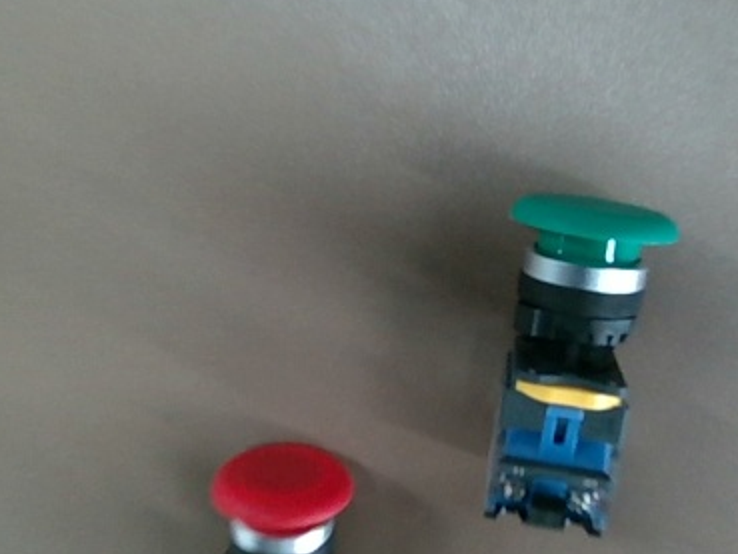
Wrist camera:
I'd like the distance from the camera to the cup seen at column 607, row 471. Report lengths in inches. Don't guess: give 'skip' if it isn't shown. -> skip
